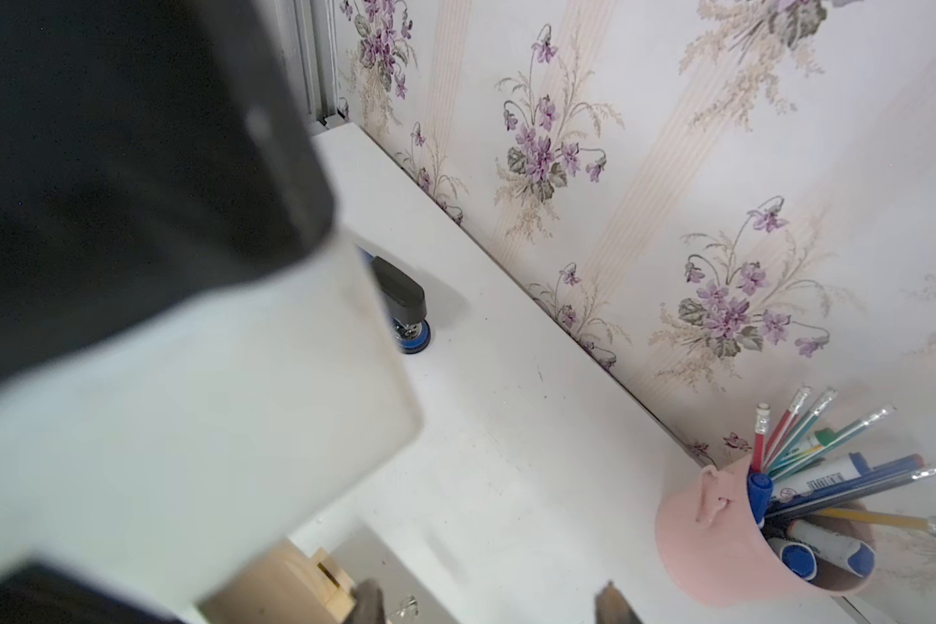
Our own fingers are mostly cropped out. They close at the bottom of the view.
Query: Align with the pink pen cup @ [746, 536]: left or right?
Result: right
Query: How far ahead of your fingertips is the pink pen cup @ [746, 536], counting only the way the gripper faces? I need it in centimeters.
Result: about 14.6 cm
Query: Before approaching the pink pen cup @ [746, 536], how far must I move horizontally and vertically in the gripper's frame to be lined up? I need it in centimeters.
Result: 16.9 cm to the right / 13.3 cm down
